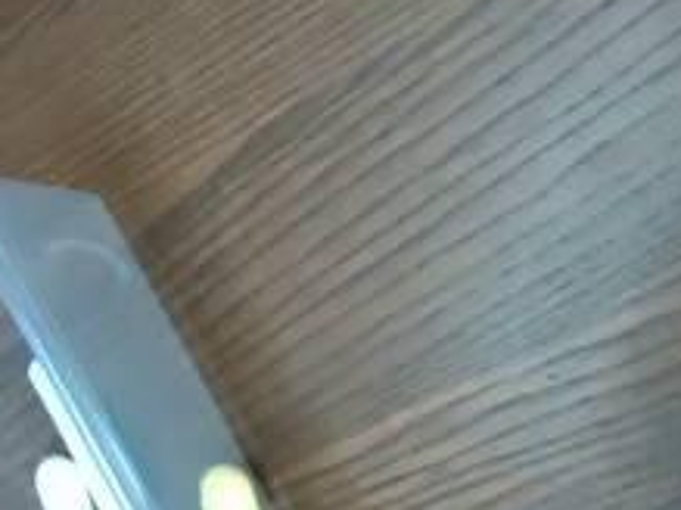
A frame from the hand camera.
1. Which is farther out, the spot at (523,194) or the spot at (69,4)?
The spot at (69,4)
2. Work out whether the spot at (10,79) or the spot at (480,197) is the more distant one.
The spot at (10,79)
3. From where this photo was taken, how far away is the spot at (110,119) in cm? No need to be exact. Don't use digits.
Forty-two centimetres
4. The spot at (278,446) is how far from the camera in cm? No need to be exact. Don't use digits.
Forty centimetres
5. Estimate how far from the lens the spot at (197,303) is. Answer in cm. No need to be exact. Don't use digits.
Forty-one centimetres
